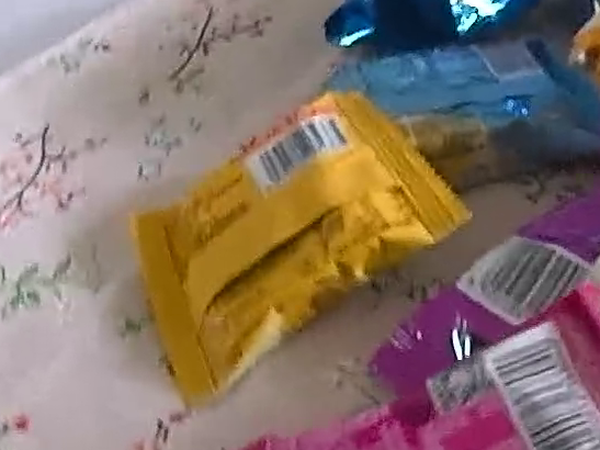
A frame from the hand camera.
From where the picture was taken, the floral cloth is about 0.214m away.
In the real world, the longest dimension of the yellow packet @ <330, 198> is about 0.084m.
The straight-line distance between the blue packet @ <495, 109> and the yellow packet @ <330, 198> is 0.058m.
